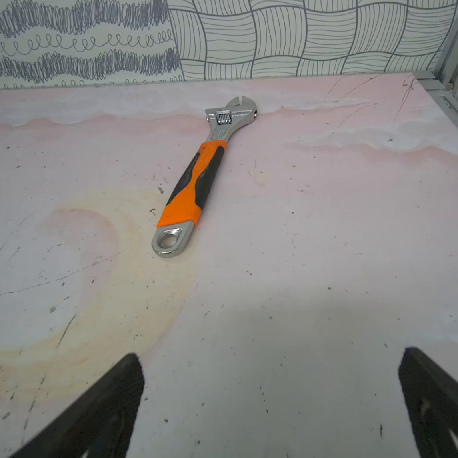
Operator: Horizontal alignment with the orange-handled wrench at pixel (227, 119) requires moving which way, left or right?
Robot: Left.
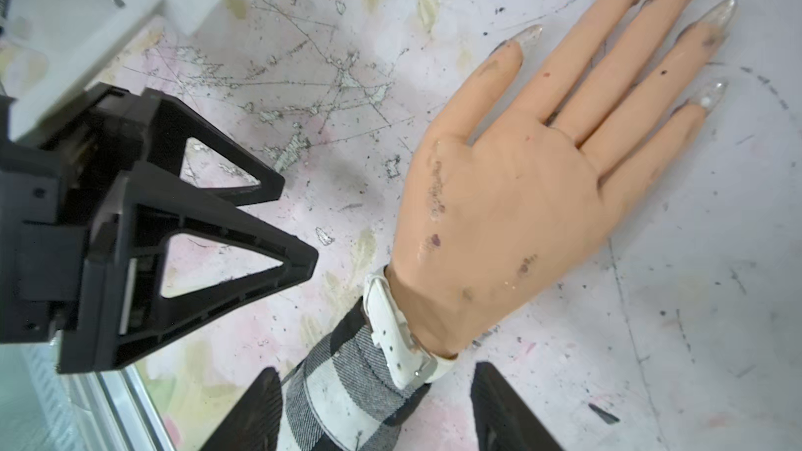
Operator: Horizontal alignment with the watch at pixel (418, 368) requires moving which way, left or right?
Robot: Right.
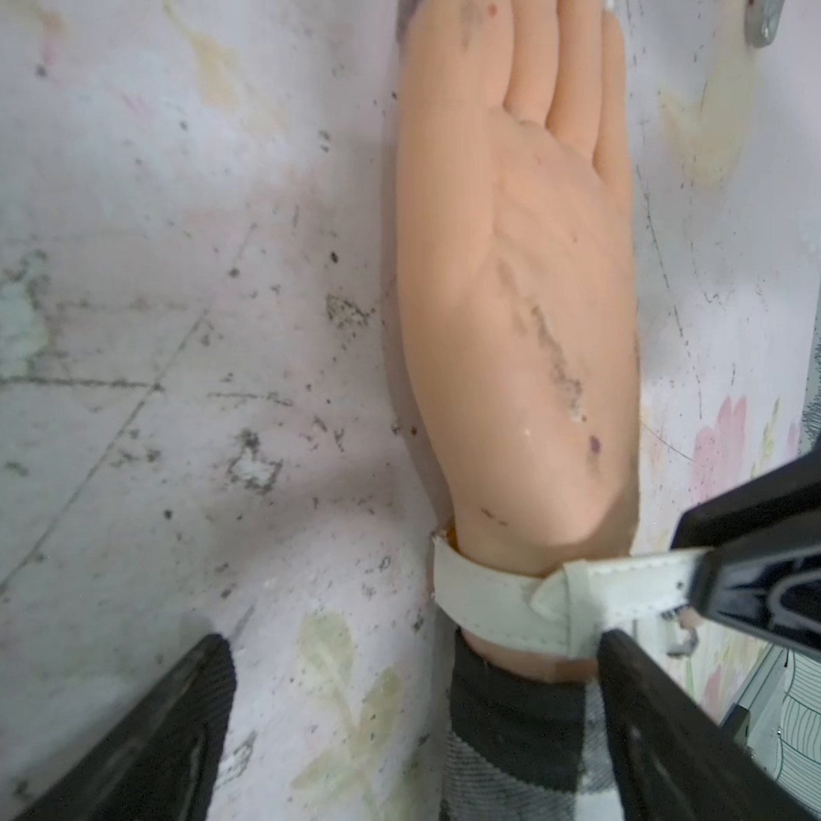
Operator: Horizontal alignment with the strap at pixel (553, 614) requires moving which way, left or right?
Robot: Right.
